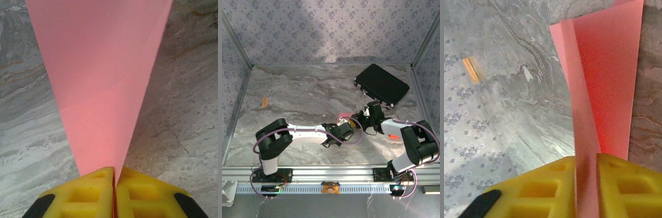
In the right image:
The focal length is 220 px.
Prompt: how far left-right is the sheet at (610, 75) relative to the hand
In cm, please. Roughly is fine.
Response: Right by 1 centimeter.

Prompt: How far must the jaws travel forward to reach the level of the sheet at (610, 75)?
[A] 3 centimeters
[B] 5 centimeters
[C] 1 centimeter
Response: A

